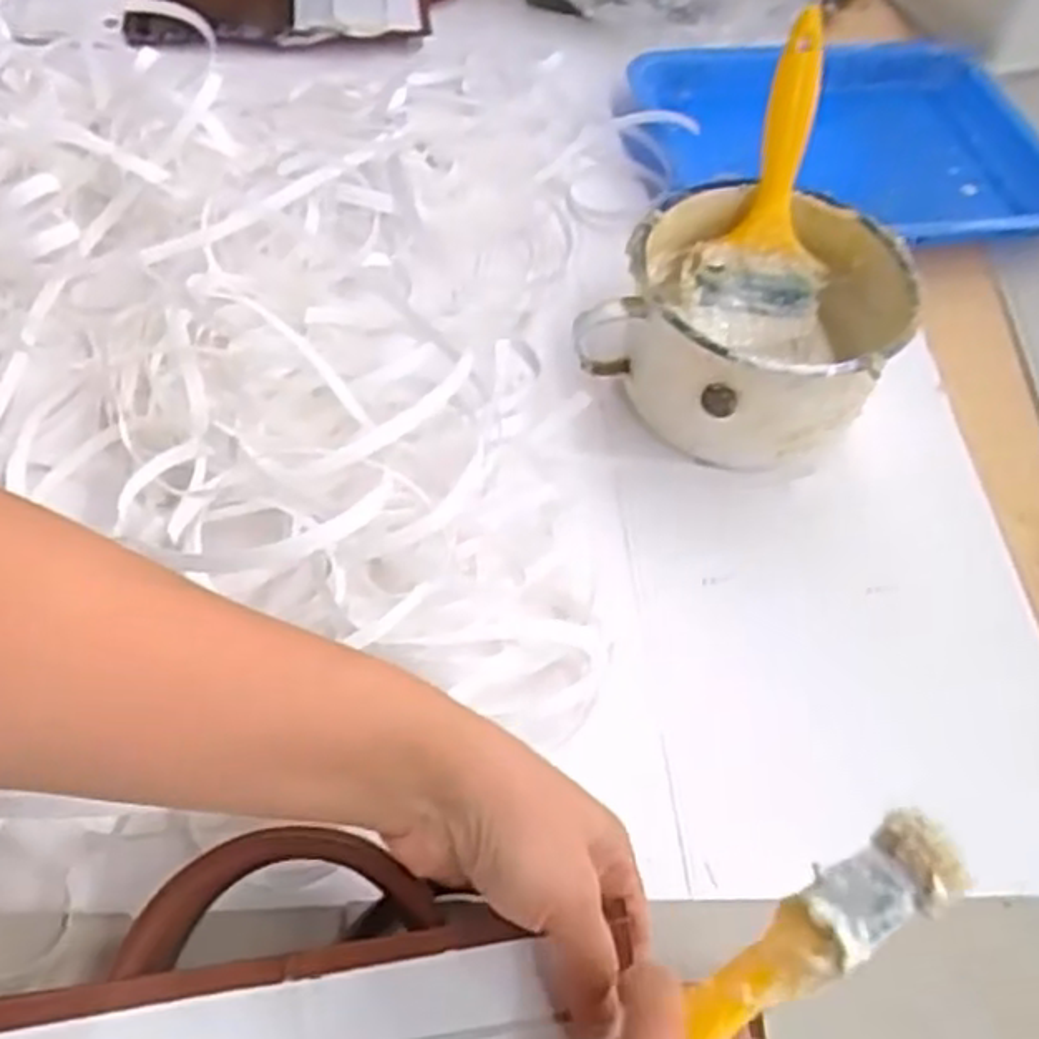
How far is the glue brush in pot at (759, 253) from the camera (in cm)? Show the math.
Opposite edges: (805, 6), (807, 359)
Actual size ≈ 18.8 cm
Size in the image = √((807 − 805)² + (359 − 6)²) = 353 px
Focal length ≈ 1080 px
Depth = focal length × actual size ÷ size in the image = 1080 × 18.8 ÷ 353 = 57.5 cm
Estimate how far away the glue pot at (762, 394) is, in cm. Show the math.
Opposite edges: (845, 207), (681, 453)
Actual size ≈ 15.8 cm
Size in the image = √((845 − 681)² + (453 − 207)²) = 296 px
Depth = focal length × actual size ÷ size in the image = 1080 × 15.8 ÷ 296 = 57.6 cm
